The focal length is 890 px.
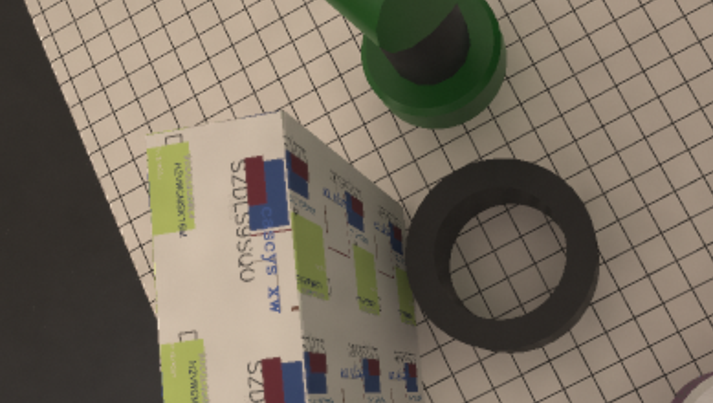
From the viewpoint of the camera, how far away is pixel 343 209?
0.440 meters

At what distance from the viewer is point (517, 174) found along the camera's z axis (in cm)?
50.4

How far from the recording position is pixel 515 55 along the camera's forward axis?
56.9cm

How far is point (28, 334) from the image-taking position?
1.527m

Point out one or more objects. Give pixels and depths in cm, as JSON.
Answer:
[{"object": "box", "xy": [281, 339], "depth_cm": 35.9}]

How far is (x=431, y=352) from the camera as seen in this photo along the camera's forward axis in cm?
54.6

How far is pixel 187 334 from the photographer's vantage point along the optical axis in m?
0.371

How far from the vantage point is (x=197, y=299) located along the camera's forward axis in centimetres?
37.3

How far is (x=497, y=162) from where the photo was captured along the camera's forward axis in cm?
50.9
